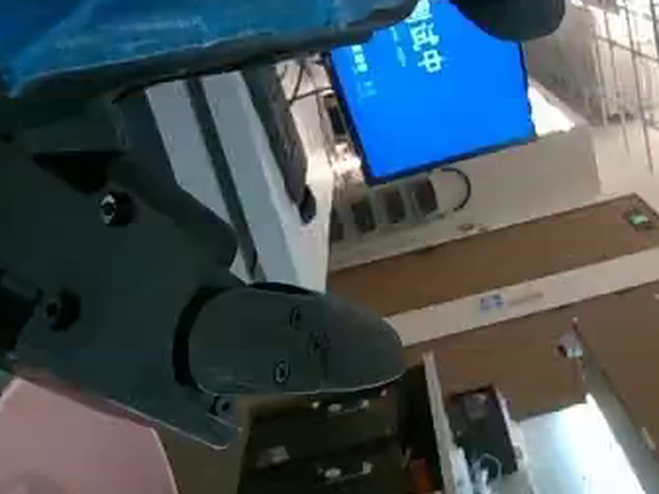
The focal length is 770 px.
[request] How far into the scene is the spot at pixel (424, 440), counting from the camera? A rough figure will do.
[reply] roughly 3.2m
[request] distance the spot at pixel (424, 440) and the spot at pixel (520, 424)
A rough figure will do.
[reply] roughly 0.5m
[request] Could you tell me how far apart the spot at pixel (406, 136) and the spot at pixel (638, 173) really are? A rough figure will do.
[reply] roughly 3.9m
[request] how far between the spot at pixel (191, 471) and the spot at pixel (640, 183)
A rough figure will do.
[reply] roughly 3.4m
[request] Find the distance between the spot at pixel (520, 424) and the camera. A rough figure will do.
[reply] roughly 3.3m
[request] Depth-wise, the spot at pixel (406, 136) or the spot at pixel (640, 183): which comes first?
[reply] the spot at pixel (406, 136)
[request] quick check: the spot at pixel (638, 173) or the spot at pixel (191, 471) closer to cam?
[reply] the spot at pixel (191, 471)
